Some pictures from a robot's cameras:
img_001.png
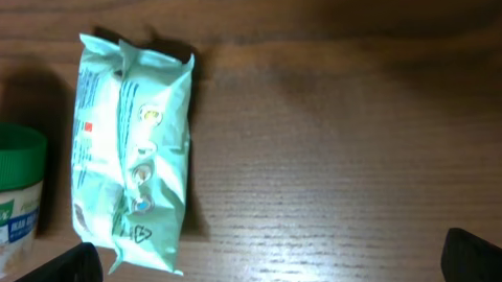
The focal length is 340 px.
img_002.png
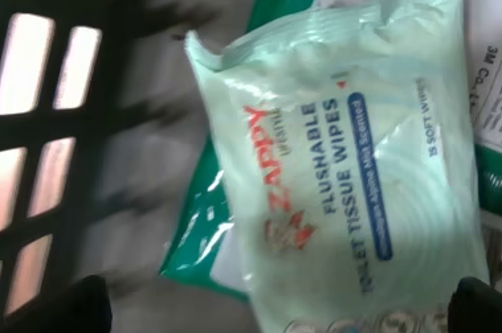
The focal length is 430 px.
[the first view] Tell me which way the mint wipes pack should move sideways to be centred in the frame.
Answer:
right
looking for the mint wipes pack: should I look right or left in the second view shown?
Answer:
right
